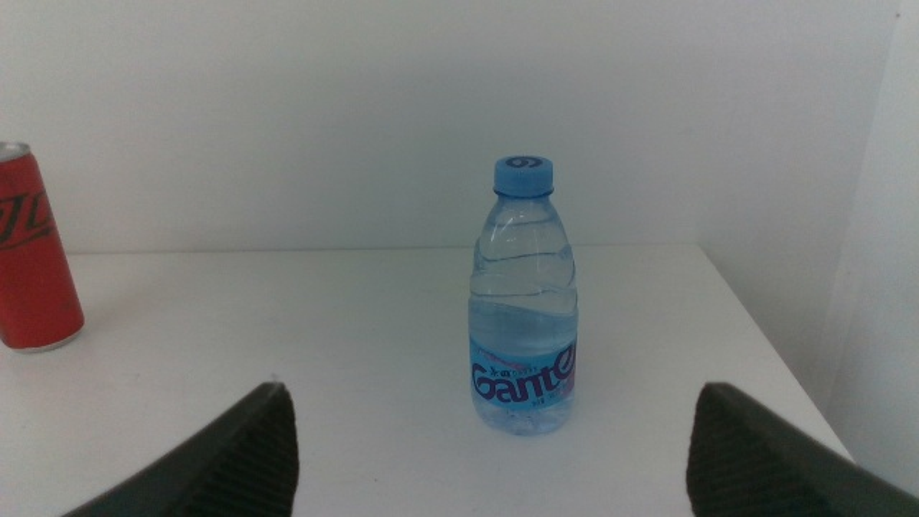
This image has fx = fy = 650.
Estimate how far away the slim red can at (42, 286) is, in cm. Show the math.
Real size ≈ 12.5 cm
Edge pixels: (42, 180), (42, 346)
Size in the image = 346 - 180 = 166 px
Depth = focal length · real size / size in the image = 650 · 12.5 / 166 = 48.9 cm
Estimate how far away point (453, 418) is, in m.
0.41
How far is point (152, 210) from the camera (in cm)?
65.1
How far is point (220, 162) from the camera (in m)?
0.63
